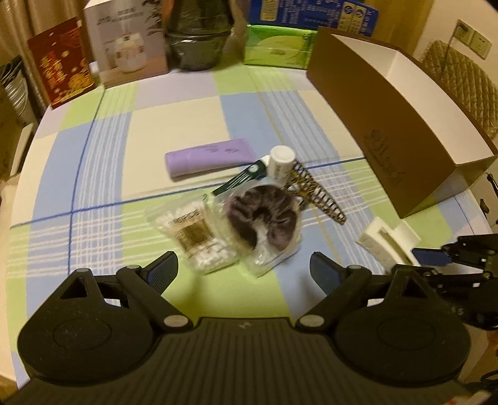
**I'm trying to figure out if the purple tube or the green tissue pack is closer to the camera. Which?**
the purple tube

**Let me know whether the purple tube exceeds 2 in in width. Return a boolean.**
false

